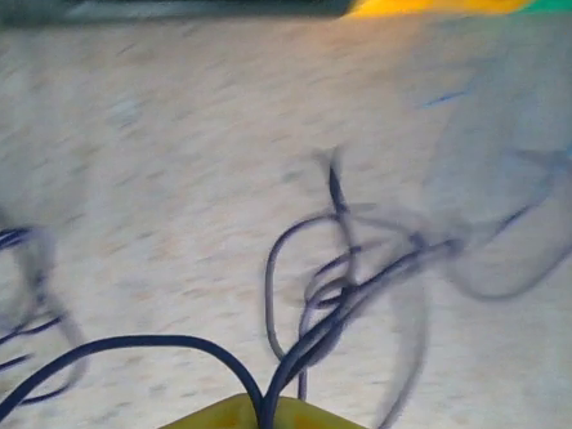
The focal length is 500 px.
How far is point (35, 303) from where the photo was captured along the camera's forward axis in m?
0.14

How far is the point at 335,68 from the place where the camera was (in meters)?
0.22

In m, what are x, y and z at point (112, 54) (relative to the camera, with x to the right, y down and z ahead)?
(-0.056, -0.052, 0.161)

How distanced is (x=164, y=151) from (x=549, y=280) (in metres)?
0.28

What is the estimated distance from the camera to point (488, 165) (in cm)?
29.6

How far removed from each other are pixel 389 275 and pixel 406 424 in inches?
3.03

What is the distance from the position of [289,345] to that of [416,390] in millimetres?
90

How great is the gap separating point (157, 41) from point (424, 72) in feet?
0.47

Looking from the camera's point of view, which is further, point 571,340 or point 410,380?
point 571,340

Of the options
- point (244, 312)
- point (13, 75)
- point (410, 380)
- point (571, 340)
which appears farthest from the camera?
point (571, 340)

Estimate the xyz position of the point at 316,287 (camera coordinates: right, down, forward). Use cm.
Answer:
(1.3, 3.1, 21.3)

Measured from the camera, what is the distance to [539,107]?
0.33 meters

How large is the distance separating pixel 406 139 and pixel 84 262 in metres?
0.16

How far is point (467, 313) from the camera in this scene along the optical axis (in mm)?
281

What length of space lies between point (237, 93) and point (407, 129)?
0.324 ft

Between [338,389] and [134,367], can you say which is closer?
[134,367]

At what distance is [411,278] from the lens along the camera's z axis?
0.25 meters

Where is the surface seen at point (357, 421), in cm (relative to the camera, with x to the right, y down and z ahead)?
(3.3, 9.5, 22.7)

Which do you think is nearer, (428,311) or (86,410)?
(86,410)

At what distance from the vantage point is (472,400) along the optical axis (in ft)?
0.93

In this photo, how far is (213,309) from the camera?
182 mm

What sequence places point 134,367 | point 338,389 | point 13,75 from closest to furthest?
point 13,75, point 134,367, point 338,389

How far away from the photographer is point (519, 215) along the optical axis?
317mm
